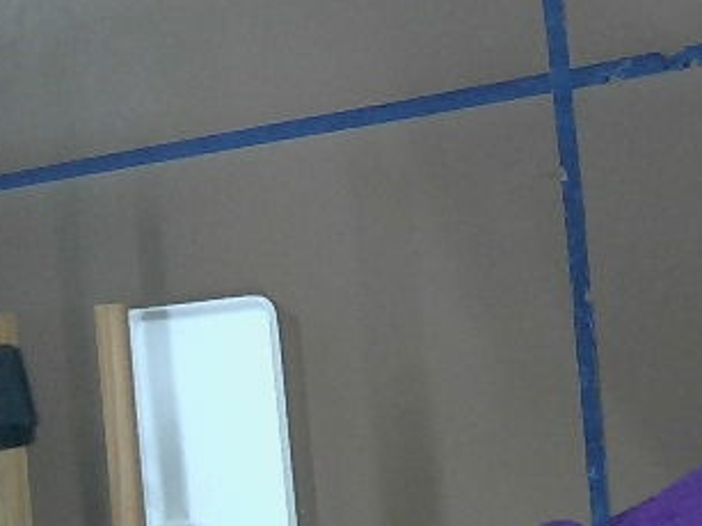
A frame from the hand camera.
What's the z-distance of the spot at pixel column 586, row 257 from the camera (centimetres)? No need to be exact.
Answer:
That's 49 cm.
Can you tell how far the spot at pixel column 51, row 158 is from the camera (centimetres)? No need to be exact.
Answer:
Roughly 65 cm.
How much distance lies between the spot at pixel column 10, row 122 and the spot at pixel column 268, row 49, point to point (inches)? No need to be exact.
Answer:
Best guess: 7 in.
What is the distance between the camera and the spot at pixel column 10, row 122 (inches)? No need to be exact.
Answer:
About 26 in.
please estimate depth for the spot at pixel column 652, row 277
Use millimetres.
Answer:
About 480 mm.
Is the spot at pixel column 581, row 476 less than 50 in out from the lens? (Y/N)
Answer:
Y.
